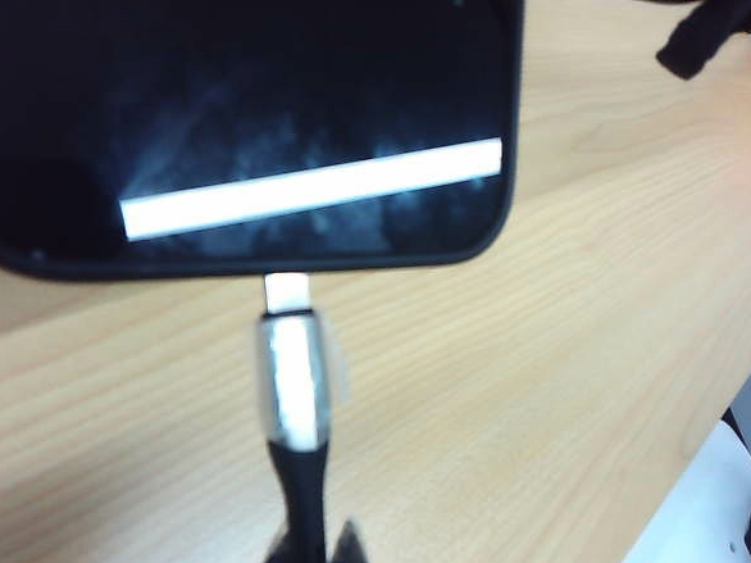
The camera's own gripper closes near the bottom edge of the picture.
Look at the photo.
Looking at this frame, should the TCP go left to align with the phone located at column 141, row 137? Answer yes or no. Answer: yes
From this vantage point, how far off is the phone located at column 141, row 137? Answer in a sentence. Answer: In camera coordinates, the phone located at column 141, row 137 has a depth of 7 cm.
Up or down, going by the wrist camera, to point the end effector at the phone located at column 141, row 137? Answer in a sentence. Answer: As shown by the wrist cam, the gripper reaches the phone located at column 141, row 137 in aim by moving up.
